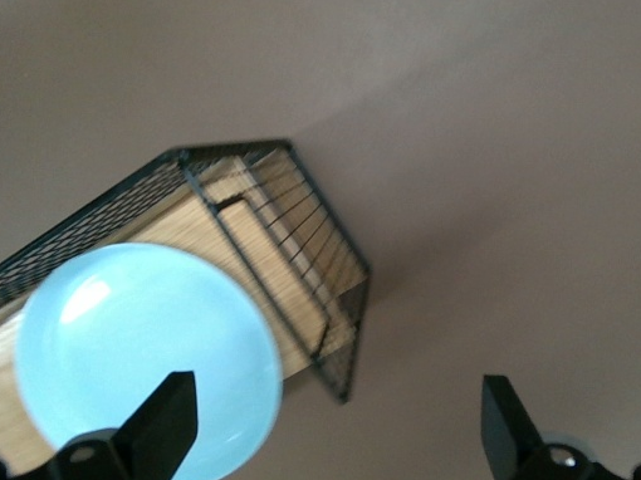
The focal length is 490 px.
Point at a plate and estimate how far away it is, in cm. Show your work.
Position in the image: (128, 314)
Edges: (23, 313), (277, 409)
Size in the image = √((277 − 23)² + (409 − 313)²) = 272 px
Physical size ≈ 17.2 cm
Distance = focal length × physical size ÷ size in the image = 490 × 17.2 ÷ 272 = 31.0 cm
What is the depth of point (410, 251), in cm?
49.6
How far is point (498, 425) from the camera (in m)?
0.128
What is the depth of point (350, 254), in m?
0.485
